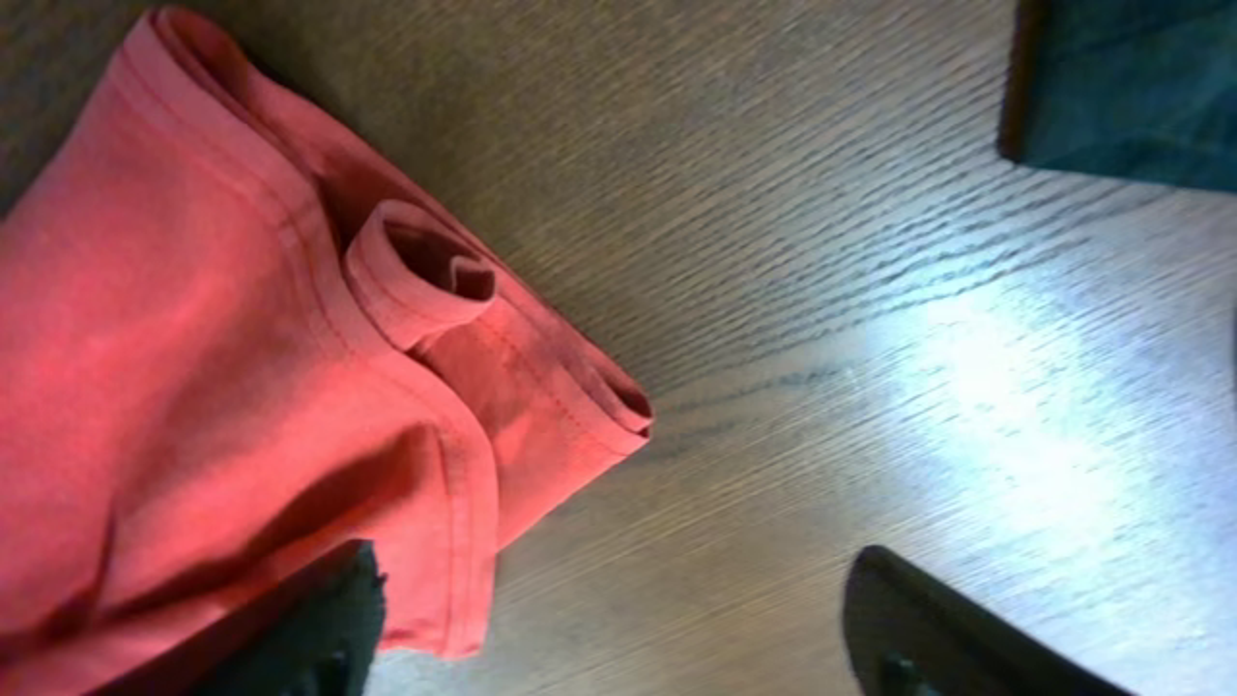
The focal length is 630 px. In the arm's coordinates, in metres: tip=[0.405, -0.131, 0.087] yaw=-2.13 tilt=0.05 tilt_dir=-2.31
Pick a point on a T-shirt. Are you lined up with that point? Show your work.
T-shirt: pixel (298, 383)
Where the gripper would land: (599, 329)
Offset right in the picture ≈ -0.079 m
Offset up in the picture ≈ -0.007 m
Picture right, in the arm's axes = (cos(yaw), sin(yaw)) = (cos(-2.13), sin(-2.13)) = (-0.531, -0.848)
Picture up, in the arm's axes = (-sin(yaw), cos(yaw)) = (0.848, -0.531)
Move = offset right * picture right + offset up * picture up = -0.079 * (-0.531, -0.848) + (-0.007) * (0.848, -0.531) = (0.036, 0.071) m
Target = tip + move = (0.405, -0.131) + (0.036, 0.071) = (0.441, -0.060) m
Distance to move = sqrt(0.036^2 + 0.071^2) = 0.080 m
Lined up (within 0.02 m)? 0.080 >= 0.02, so no
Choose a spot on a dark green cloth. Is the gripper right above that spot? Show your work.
Dark green cloth: pixel (1127, 103)
Where the gripper would land: (599, 329)
Offset right in the picture ≈ 0.128 m
Offset up in the picture ≈ 0.061 m
Picture right, in the arm's axes = (cos(yaw), sin(yaw)) = (cos(-2.13), sin(-2.13)) = (-0.531, -0.848)
Picture up, in the arm's axes = (-sin(yaw), cos(yaw)) = (0.848, -0.531)
Move = offset right * picture right + offset up * picture up = 0.128 * (-0.531, -0.848) + 0.061 * (0.848, -0.531) = (-0.016, -0.141) m
Target = tip + move = (0.405, -0.131) + (-0.016, -0.141) = (0.389, -0.272) m
Distance to move = sqrt((-0.016)^2 + (-0.141)^2) = 0.142 m
Lined up (within 0.02 m)? 0.142 >= 0.02, so no
